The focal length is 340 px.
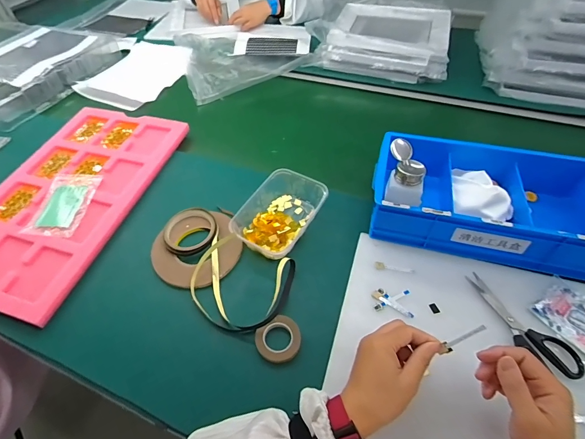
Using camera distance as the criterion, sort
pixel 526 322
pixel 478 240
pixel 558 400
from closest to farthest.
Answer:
pixel 558 400 < pixel 526 322 < pixel 478 240

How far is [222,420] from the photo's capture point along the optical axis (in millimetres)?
419

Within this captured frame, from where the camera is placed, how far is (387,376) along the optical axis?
14.21 inches

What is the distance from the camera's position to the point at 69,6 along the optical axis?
5.052ft

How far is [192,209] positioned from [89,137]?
0.358 metres

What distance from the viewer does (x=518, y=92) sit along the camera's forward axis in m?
0.778

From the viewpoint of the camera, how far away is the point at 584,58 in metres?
0.667

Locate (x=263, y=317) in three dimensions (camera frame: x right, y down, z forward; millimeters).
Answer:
(-44, 145, 507)

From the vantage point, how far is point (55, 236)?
22.85 inches

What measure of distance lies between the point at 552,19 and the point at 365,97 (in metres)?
0.388

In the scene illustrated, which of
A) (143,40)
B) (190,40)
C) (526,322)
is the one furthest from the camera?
(143,40)

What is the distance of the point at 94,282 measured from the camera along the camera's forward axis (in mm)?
555

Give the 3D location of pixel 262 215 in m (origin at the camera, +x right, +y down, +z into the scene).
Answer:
(-0.053, -0.007, 0.602)

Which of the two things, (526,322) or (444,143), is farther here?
(444,143)

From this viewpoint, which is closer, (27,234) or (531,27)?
(27,234)

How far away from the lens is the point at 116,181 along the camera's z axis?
26.01 inches

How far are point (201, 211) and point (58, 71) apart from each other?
64.7 cm

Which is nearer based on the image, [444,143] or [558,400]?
[558,400]

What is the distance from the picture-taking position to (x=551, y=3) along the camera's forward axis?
0.677 metres

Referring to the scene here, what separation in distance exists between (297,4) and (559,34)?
2.417ft

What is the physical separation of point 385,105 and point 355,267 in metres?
0.535

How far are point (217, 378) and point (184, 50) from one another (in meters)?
0.896

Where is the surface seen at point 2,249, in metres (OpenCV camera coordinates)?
(-0.500, 0.052, 0.568)
